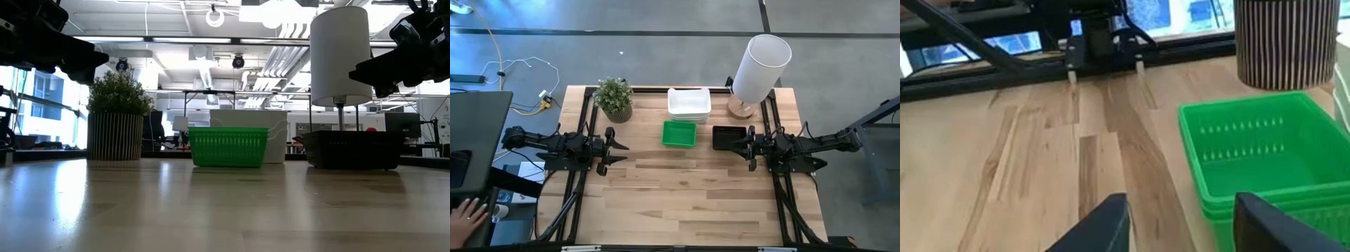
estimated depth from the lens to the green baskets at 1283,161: 42.2 cm
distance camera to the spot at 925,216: 42.1 cm
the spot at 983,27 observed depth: 87.6 cm
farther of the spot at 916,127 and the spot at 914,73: the spot at 914,73
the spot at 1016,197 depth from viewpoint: 43.3 cm
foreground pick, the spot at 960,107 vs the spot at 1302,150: the spot at 1302,150
